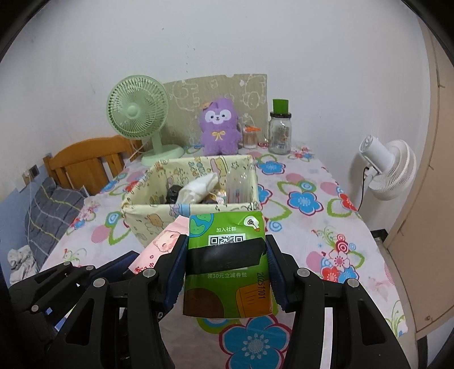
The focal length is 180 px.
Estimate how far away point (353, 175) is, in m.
0.717
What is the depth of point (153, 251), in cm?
13.0
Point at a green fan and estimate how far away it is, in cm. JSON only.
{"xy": [138, 103], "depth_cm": 41.2}
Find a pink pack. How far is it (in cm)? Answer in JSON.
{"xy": [163, 245], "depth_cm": 13.4}
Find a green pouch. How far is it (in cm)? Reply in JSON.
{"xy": [227, 277], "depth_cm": 9.1}
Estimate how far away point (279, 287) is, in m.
0.074
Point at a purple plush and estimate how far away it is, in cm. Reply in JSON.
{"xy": [221, 137], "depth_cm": 55.4}
